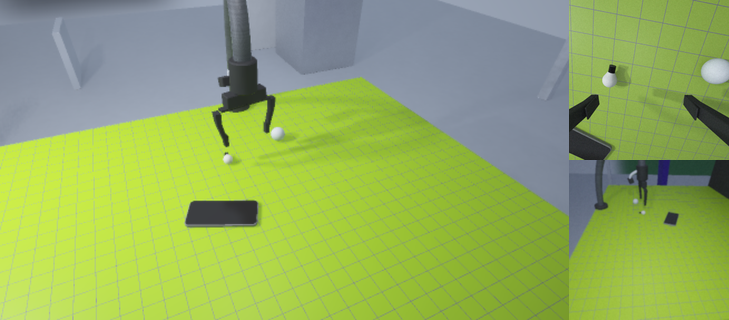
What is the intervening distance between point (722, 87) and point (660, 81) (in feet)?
0.37

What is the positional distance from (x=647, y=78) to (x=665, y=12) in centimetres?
10.6

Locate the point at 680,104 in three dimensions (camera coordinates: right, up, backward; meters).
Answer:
(0.062, -0.048, -0.214)

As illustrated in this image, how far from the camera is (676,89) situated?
203 millimetres

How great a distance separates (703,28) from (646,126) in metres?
0.21

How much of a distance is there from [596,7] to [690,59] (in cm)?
17.0

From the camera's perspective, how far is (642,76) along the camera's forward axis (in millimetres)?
191

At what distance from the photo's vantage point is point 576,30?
16.0cm

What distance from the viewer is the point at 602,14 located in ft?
0.51

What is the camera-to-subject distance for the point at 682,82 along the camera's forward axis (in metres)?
0.20

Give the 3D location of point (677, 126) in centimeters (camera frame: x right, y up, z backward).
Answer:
(6.0, -10.0, -23.1)

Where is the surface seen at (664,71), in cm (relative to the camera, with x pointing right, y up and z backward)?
(2.7, 1.5, -19.0)

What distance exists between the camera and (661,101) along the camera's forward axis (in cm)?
21.0

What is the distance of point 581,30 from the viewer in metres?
0.16

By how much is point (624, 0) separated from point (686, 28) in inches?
4.01

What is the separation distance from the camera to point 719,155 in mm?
264

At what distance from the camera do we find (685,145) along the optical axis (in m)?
0.25
